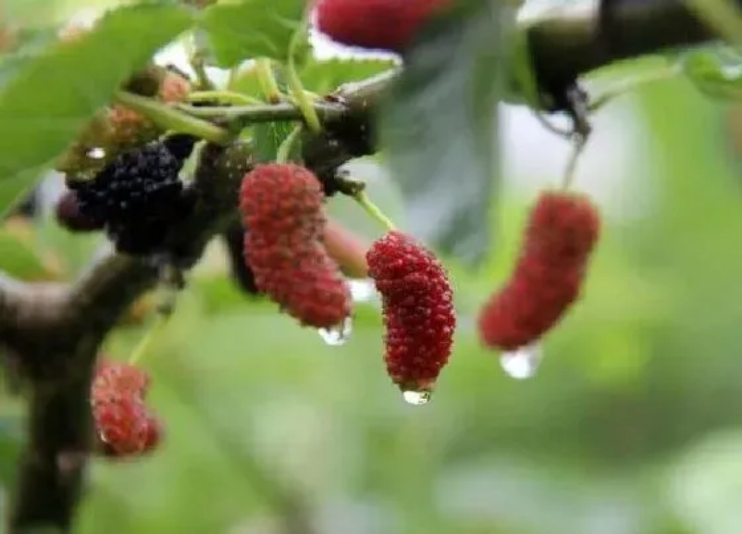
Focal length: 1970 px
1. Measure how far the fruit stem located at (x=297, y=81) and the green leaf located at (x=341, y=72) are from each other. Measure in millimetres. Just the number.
43
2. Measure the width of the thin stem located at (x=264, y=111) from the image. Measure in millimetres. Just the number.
3
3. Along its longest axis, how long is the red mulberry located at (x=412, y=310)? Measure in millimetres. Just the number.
24
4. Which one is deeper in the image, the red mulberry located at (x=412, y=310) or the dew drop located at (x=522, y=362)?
dew drop
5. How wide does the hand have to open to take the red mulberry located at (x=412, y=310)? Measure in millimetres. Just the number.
10
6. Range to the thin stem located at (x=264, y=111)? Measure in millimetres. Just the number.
303
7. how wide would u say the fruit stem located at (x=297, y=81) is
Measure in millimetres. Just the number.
2
